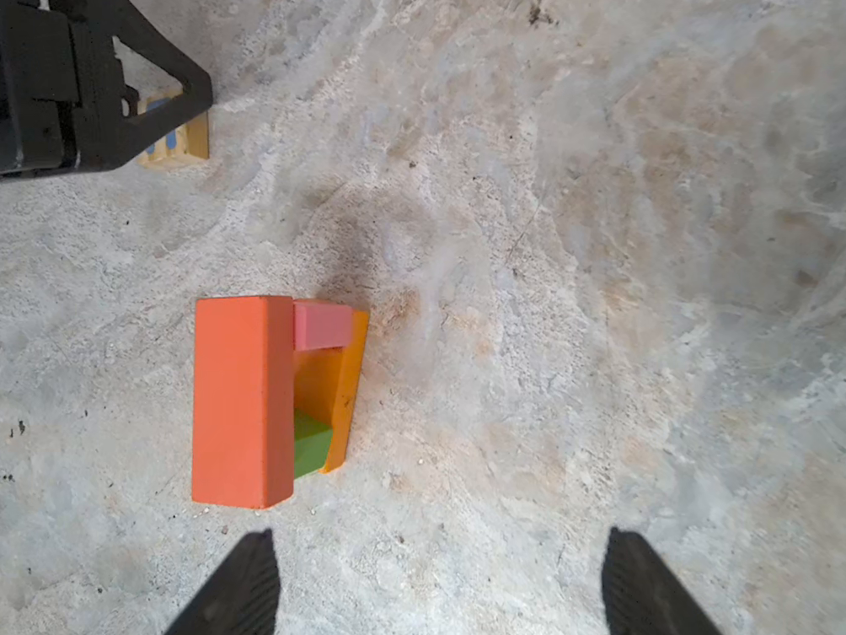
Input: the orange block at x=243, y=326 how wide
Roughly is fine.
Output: 3 cm.
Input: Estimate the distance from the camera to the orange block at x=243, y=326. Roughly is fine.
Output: 18 cm.
